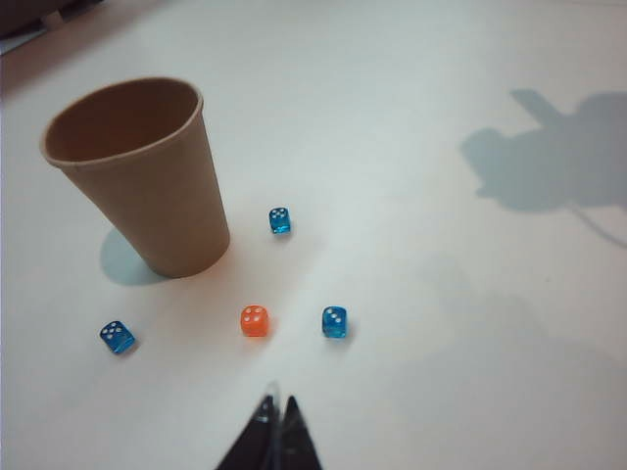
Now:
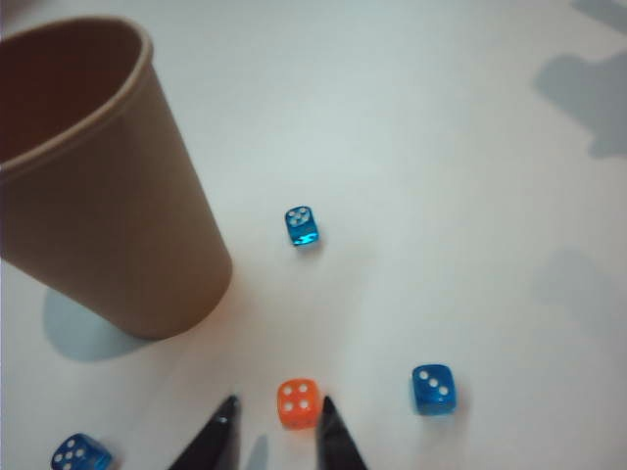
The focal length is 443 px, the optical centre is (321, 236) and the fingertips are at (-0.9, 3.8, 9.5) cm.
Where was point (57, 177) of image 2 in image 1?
[142, 167]
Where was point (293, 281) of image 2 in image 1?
[268, 254]
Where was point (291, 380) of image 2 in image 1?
[252, 305]
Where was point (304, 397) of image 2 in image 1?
[257, 315]
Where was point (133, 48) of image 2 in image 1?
[193, 101]
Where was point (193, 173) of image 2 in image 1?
[214, 175]
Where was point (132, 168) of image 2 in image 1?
[181, 167]
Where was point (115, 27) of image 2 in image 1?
[183, 88]
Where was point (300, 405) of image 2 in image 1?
[254, 319]
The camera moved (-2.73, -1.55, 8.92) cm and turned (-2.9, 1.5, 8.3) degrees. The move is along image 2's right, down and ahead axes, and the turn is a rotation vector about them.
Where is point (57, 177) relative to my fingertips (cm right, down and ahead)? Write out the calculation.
Match in image 1: (142, 167)
Lens distortion: small
Without the rotation = (142, 167) rotated by (2.9, -1.5, -8.3) degrees = (117, 171)
Shift in x = 117 - 57 = 60 px
Pixels from centre = 117 - 321 = -204 px
Depth = (focal length * move right - pixels from centre * move ahead) / shift = (443 * (-2.73) - (-204) * 8.92) / 60 = (-1209.39 - (-1819.68)) / 60 = 610.29 / 60 = 10.2 cm
Right of the camera = (x - centre x) * depth / focal length = (57 - 321) * 10.2 / 443 = -6.1 cm
Down from the camera = (y - centre y) * depth / focal length = (177 - 236) * 10.2 / 443 = -1.4 cm
Offset = (right, down, depth) - fingertips = (-6.1, -1.4, 10.2) - (-0.9, 3.8, 9.5) = (-5.2, -5.2, 0.7) cm
Between the fingers? no
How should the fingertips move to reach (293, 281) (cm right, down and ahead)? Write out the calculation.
Match in image 1: (268, 254)
Lens distortion: small
Without the rotation = (268, 254) rotated by (2.9, -1.5, -8.3) degrees = (258, 240)
Shift in y = 240 - 281 = -41 px
Pixels from centre = 240 - 236 = 4 px
Depth = (focal length * move down - pixels from centre * move ahead) / shift = (443 * (-1.55) - 4 * 8.92) / (-41) = (-686.65 - 35.68) / (-41) = -722.33 / (-41) = 17.6 cm
Right of the camera = (x - centre x) * depth / focal length = (293 - 321) * 17.6 / 443 = -1.1 cm
Down from the camera = (y - centre y) * depth / focal length = (281 - 236) * 17.6 / 443 = 1.8 cm
Offset = (right, down, depth) - fingertips = (-1.1, 1.8, 17.6) - (-0.9, 3.8, 9.5) = (-0.2, -2.0, 8.1) cm
Between the fingers? no
